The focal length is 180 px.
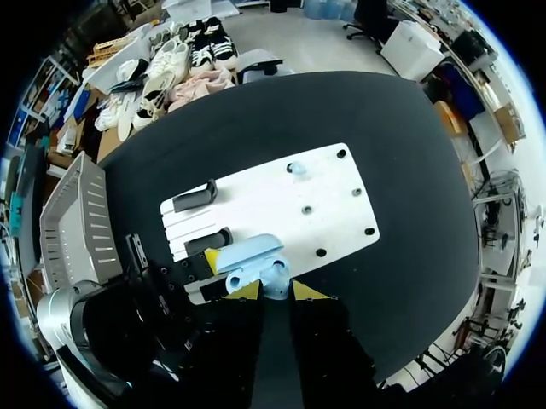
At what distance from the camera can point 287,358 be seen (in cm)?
22.7

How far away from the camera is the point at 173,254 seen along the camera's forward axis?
227 millimetres

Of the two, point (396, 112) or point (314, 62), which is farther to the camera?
point (314, 62)

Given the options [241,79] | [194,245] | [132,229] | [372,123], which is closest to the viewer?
[194,245]

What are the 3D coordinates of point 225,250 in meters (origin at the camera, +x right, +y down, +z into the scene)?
(-0.033, 0.024, 0.111)

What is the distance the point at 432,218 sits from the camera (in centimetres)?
25.9

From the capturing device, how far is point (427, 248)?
0.26 metres

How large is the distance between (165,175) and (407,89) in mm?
583

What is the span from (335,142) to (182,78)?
67.5 cm

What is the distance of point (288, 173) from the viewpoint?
241mm

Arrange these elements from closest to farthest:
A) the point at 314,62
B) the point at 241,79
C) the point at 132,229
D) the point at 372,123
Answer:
the point at 132,229, the point at 372,123, the point at 241,79, the point at 314,62

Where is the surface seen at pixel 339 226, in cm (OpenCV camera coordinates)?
(8.6, 1.7, 23.8)

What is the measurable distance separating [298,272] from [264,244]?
0.14m

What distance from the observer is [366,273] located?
24.5 cm

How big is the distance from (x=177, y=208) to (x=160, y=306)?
12.8cm

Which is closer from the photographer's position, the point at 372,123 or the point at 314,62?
the point at 372,123

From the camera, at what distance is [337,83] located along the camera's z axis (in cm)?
27.2

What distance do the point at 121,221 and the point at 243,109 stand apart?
29.0 centimetres

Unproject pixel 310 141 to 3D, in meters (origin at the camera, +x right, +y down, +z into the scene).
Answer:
(0.051, -0.110, 0.256)

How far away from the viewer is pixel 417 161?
26.6cm

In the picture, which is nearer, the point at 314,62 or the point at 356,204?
the point at 356,204

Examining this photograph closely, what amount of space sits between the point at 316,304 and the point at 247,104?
0.976 feet

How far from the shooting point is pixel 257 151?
251mm
